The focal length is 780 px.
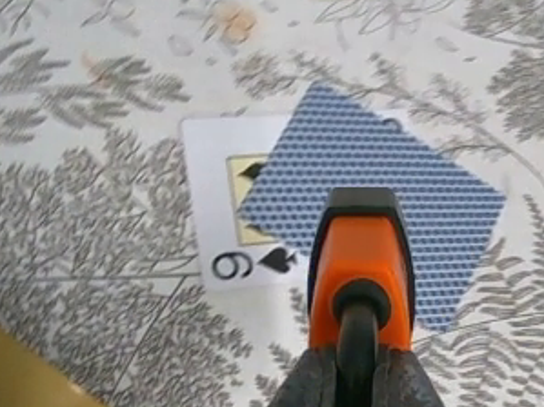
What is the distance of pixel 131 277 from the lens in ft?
0.88

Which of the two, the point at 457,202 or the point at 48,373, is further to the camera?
the point at 457,202

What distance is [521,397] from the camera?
10.97 inches

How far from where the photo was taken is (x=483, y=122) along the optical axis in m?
0.31

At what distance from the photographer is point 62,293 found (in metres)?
0.26

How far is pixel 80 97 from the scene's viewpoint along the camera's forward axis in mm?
283

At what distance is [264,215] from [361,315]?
14.5cm

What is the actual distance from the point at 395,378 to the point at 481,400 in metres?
0.17

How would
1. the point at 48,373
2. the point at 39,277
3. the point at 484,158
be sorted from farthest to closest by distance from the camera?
1. the point at 484,158
2. the point at 39,277
3. the point at 48,373

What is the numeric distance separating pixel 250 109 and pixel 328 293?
6.18 inches

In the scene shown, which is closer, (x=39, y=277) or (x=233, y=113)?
(x=39, y=277)

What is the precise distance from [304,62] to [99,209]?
0.309 ft

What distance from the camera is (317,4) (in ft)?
1.02

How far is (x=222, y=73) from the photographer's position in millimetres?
295

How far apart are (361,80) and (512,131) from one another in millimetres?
65

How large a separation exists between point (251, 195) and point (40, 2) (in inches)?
3.88

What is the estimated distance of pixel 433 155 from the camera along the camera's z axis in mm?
301

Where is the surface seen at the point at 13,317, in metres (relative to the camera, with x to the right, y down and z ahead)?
(-0.081, 0.036, 0.258)

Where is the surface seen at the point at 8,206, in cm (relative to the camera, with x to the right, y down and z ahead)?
(-8.4, 0.2, 26.8)

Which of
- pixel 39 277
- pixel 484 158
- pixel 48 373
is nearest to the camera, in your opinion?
pixel 48 373

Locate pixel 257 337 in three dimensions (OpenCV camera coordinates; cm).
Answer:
(-0.4, 4.6, 26.9)

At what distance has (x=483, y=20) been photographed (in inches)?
12.71

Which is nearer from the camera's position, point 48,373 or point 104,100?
point 48,373
